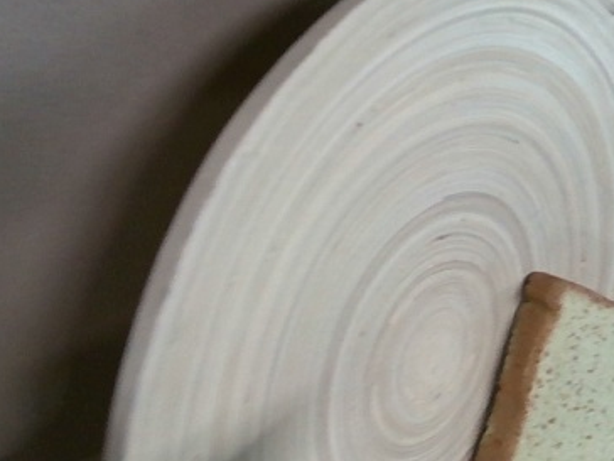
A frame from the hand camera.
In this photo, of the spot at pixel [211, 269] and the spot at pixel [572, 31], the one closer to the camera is the spot at pixel [211, 269].
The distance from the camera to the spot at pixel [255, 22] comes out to 17.9 centimeters.
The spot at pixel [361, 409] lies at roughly 23.0 centimeters from the camera.
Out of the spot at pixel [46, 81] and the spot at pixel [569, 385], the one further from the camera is the spot at pixel [569, 385].
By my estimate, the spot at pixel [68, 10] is 14.4 centimeters from the camera.
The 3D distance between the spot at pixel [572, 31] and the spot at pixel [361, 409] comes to 15.2 centimeters.
